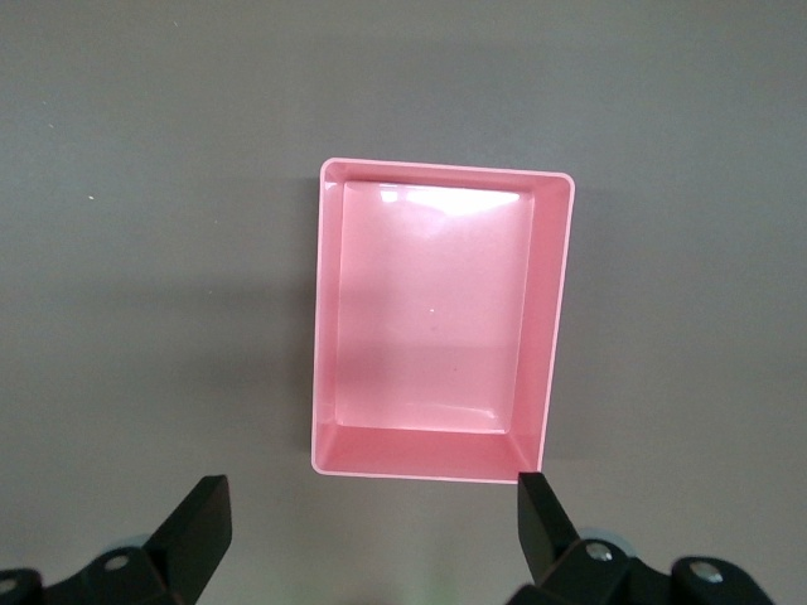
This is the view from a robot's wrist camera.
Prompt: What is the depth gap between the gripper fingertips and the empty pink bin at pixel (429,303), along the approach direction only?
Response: 41.8 centimetres

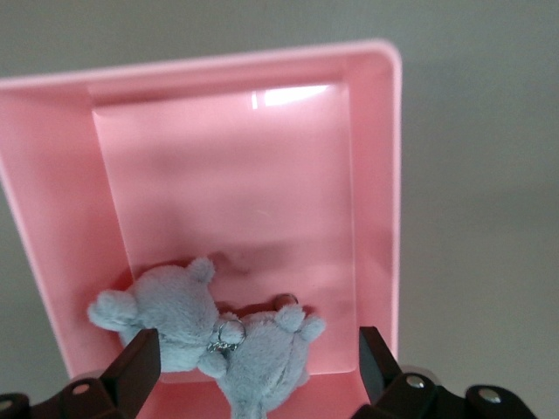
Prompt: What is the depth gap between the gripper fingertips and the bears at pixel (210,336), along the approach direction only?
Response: 11.6 centimetres

